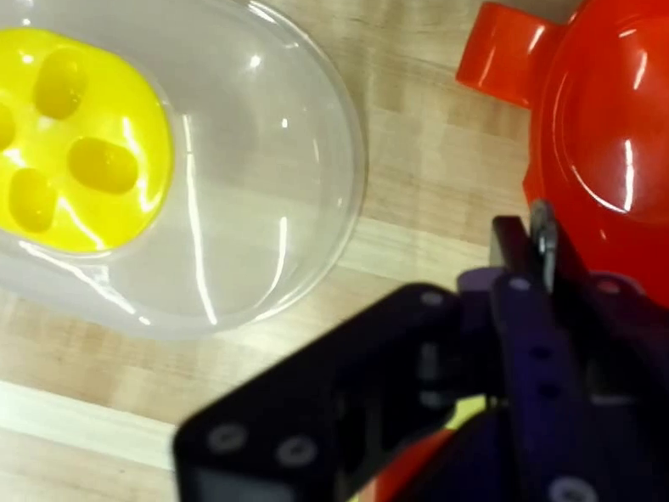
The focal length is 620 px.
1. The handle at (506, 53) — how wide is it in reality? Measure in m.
It's about 0.03 metres across.
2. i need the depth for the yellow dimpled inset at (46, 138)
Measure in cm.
Roughly 25 centimetres from the viewpoint.
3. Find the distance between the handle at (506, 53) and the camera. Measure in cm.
The handle at (506, 53) sits about 21 centimetres away.
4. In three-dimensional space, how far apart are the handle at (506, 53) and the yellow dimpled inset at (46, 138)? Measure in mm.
Close to 185 millimetres.
